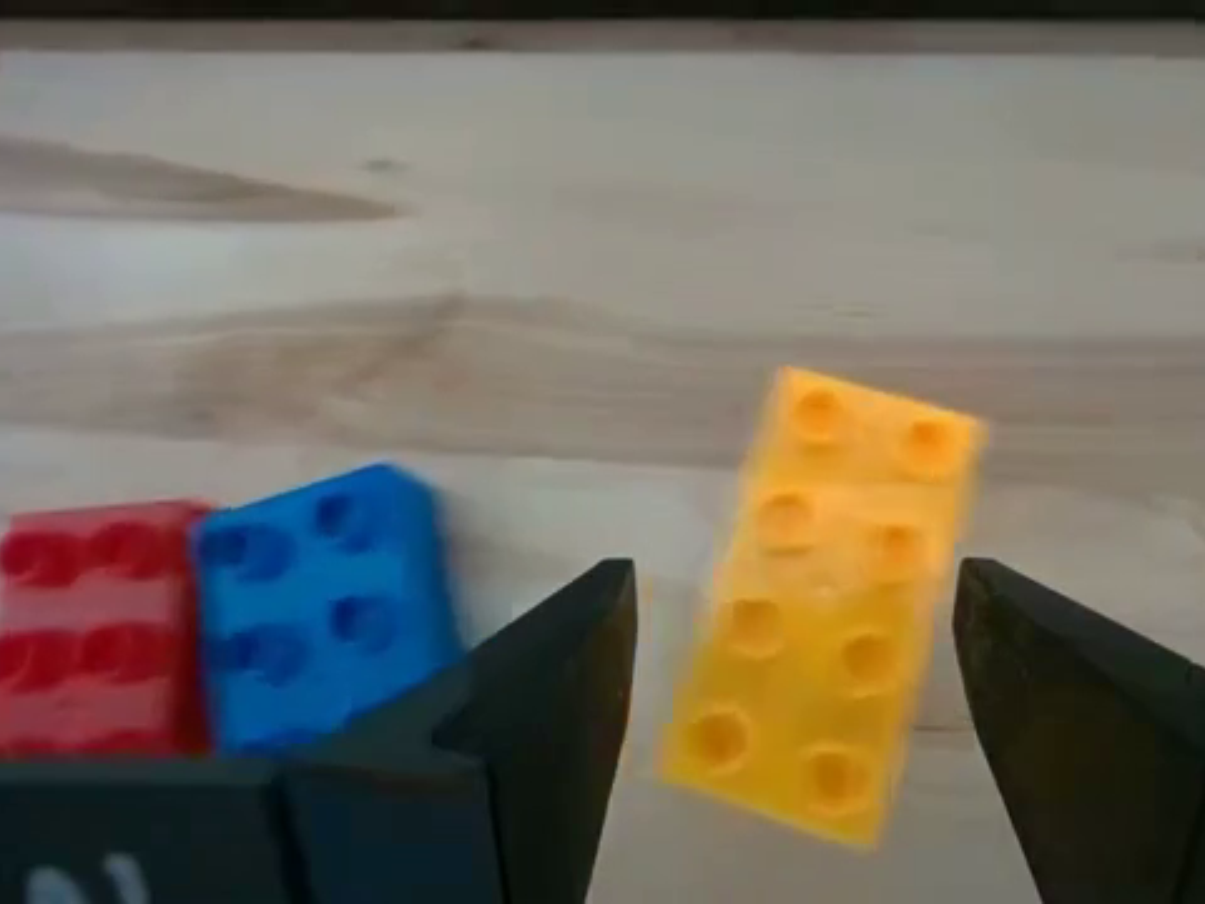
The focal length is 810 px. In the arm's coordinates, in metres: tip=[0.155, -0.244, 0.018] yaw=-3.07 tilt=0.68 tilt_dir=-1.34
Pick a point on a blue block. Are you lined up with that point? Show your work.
Blue block: pixel (325, 598)
Spot straight below the gripper: (803, 600)
Offset right in the image ≈ -0.072 m
Offset up in the image ≈ 0.001 m
Image right, in the arm's axes = (cos(yaw), sin(yaw)) = (cos(-3.07), sin(-3.07)) = (-0.997, -0.072)
Image up, in the arm's axes = (-sin(yaw), cos(yaw)) = (0.072, -0.997)
Move = offset right × image right + offset up × image up = -0.072 × (-0.997, -0.072) + 0.001 × (0.072, -0.997) = (0.072, 0.004) m
New position = tip + move = (0.155, -0.244) + (0.072, 0.004) = (0.227, -0.240) m
Length of the move = √(0.072² + 0.004²) = 0.072 m
Lined up (within 0.02 m)? 0.072 ≥ 0.02, so no
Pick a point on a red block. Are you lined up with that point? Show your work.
Red block: pixel (76, 631)
Spot straight below the gripper: (803, 600)
Offset right in the image ≈ -0.112 m
Offset up in the image ≈ -0.004 m
Image right, in the arm's axes = (cos(yaw), sin(yaw)) = (cos(-3.07), sin(-3.07)) = (-0.997, -0.072)
Image up, in the arm's axes = (-sin(yaw), cos(yaw)) = (0.072, -0.997)
Move = offset right × image right + offset up × image up = -0.112 × (-0.997, -0.072) + (-0.004) × (0.072, -0.997) = (0.111, 0.012) m
New position = tip + move = (0.155, -0.244) + (0.111, 0.012) = (0.266, -0.232) m
Length of the move = √(0.111² + 0.012²) = 0.112 m
Lined up (within 0.02 m)? 0.112 ≥ 0.02, so no
